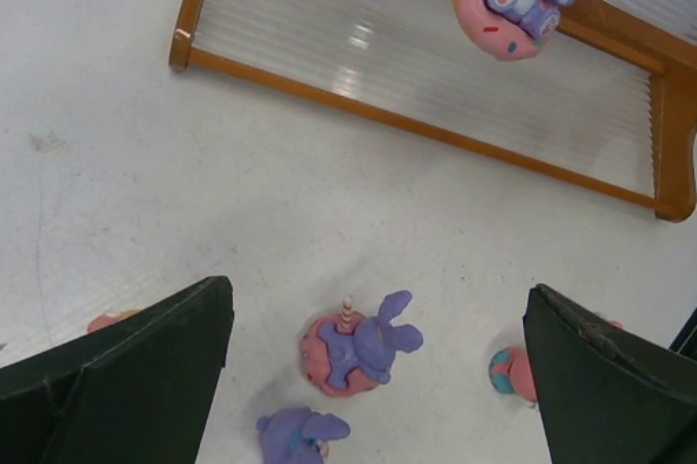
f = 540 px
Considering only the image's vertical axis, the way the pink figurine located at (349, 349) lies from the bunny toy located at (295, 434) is up.
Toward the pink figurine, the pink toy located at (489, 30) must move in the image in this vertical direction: down.
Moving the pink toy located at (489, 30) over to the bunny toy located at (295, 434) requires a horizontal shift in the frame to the left.
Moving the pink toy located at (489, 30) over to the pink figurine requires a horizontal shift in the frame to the left.
